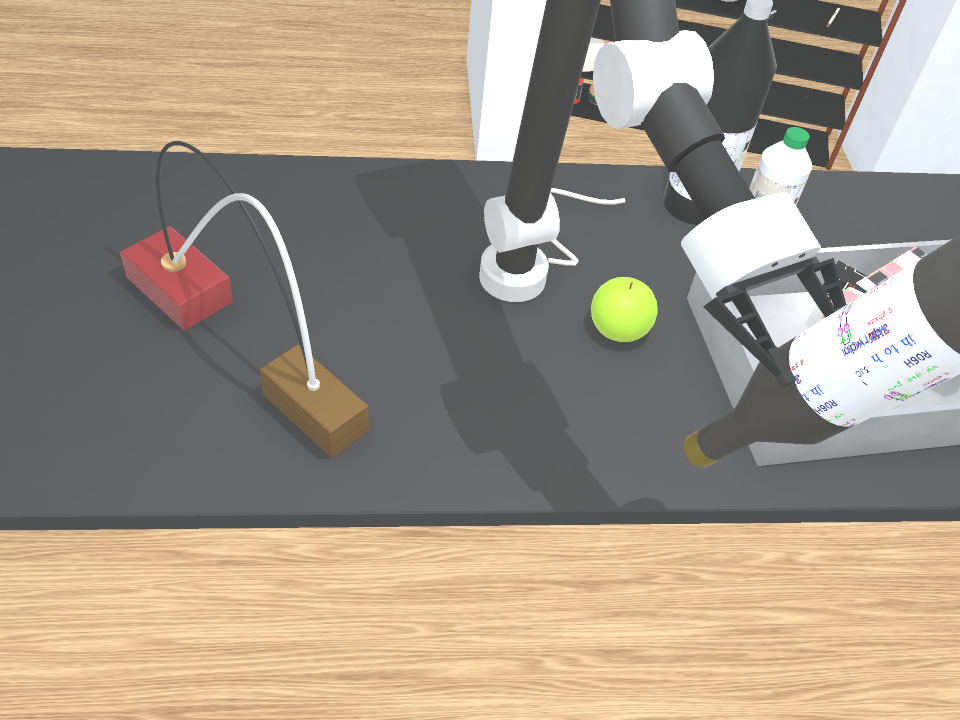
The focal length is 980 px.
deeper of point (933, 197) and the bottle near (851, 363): point (933, 197)
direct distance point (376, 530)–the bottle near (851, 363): 58.3 inches
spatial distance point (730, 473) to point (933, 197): 25.0 inches
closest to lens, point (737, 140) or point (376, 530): point (737, 140)
